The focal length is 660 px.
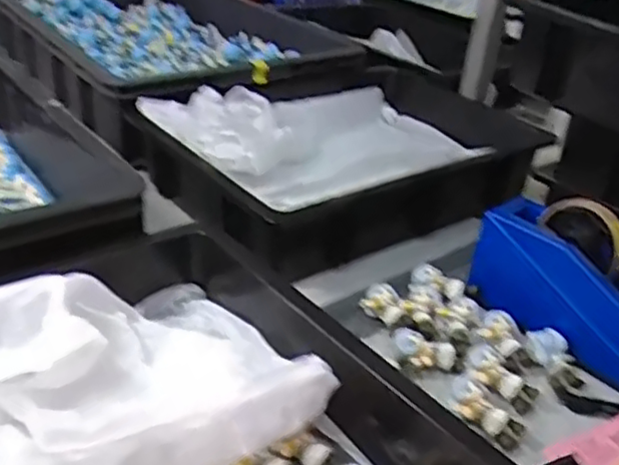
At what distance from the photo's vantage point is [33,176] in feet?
2.404

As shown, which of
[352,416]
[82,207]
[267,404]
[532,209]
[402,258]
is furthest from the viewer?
[402,258]

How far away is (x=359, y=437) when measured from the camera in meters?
0.459

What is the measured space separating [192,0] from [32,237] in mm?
818

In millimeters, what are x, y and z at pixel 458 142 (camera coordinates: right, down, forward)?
(202, -122, 898)

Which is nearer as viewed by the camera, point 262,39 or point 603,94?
point 603,94

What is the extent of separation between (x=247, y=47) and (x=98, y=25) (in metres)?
0.240

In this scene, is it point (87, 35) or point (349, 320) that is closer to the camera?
point (349, 320)

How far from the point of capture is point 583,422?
1.707 ft

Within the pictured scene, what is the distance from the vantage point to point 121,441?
0.386 m

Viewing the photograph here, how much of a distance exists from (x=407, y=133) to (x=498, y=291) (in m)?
0.372

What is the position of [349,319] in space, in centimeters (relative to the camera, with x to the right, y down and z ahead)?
(3.7, 8.1, 62.0)

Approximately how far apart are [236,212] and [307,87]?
34.6 cm

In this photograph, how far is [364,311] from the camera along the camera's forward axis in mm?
620

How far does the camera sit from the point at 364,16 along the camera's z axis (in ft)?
4.062

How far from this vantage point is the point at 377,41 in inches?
40.64

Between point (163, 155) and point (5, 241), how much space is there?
0.892 feet

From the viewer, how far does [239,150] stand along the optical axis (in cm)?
73.3

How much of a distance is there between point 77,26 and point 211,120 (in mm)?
452

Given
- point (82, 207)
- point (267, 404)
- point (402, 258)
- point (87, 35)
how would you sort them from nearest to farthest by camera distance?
point (267, 404) < point (82, 207) < point (402, 258) < point (87, 35)

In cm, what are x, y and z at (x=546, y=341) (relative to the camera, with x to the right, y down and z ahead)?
(20.4, 9.3, 56.9)

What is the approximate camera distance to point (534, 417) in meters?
0.528

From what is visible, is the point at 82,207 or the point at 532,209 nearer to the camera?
the point at 82,207
